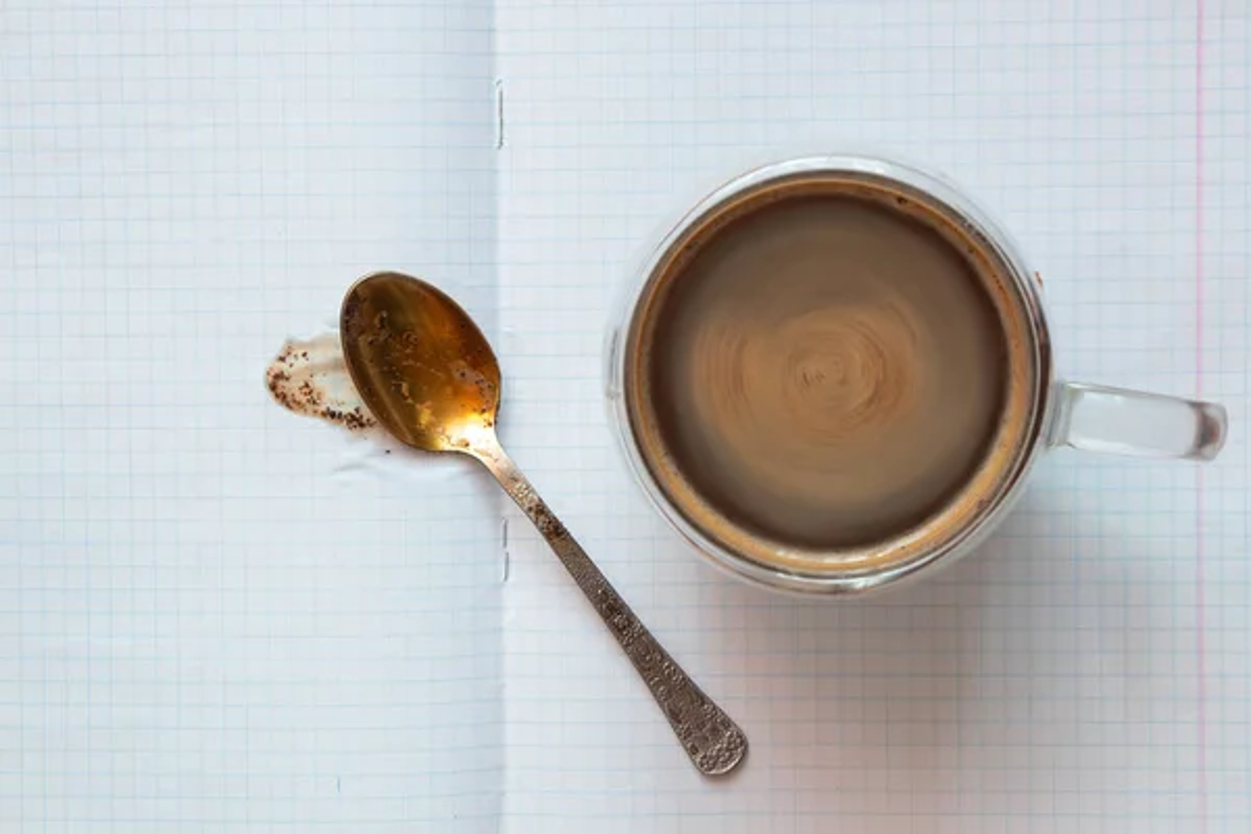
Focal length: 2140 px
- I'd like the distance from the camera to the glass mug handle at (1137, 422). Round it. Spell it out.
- Forty centimetres
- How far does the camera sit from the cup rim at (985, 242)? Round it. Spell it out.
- Forty-two centimetres
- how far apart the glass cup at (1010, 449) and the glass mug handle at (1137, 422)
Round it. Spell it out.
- Three centimetres
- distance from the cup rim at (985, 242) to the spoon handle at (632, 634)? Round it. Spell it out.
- Eleven centimetres
